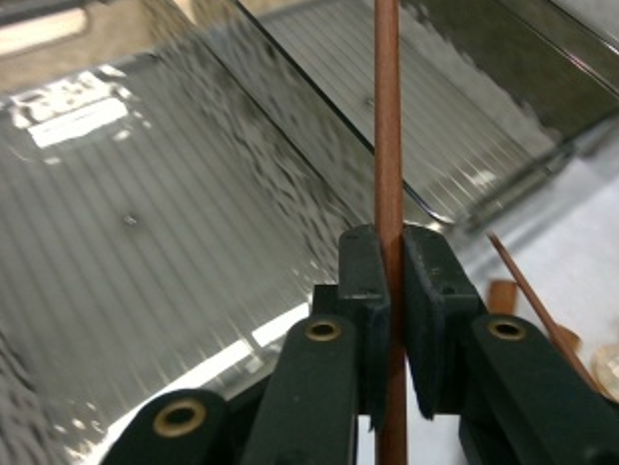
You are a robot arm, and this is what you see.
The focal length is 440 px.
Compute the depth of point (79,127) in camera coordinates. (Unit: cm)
29.9 cm.
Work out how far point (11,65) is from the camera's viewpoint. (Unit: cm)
29.4 cm.
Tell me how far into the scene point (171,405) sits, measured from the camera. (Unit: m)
0.060 m.
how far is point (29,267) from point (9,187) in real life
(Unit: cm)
5.8 cm.
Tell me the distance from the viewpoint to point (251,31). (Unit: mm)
251 mm.
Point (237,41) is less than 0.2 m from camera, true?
Nope.
